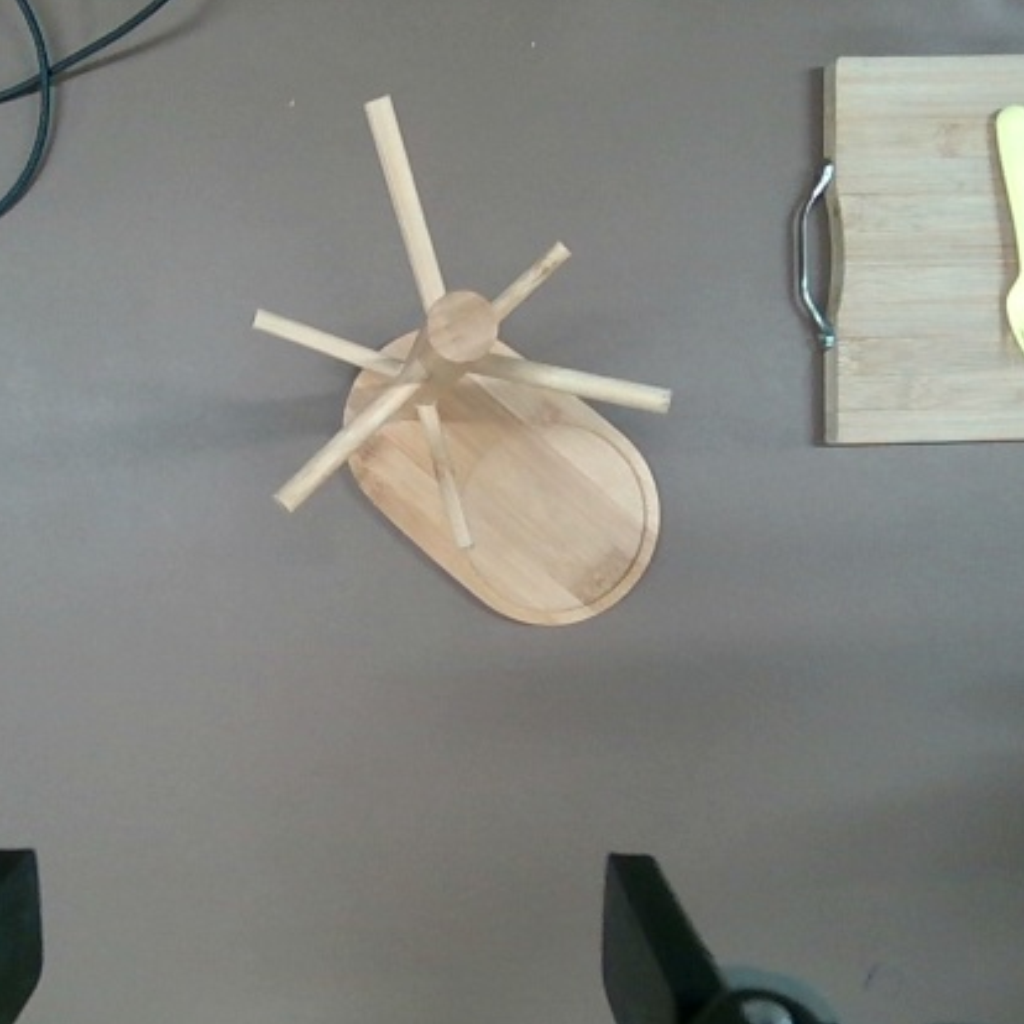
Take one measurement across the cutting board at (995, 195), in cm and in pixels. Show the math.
Real size ≈ 23.7 cm
Opposite edges: (995, 58), (995, 439)
Size in the image = 439 - 58 = 381 px
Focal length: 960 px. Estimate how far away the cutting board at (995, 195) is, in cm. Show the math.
Distance from the camera = focal length * real size / size in the image = 960 * 23.7 / 381 = 59.7 cm
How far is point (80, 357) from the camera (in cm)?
60.3
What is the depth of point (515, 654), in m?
0.62
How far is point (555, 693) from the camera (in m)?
0.63
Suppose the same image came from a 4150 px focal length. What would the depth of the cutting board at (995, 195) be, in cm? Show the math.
Distance from the camera = focal length * real size / size in the image = 4150 * 23.7 / 381 = 258.1 cm
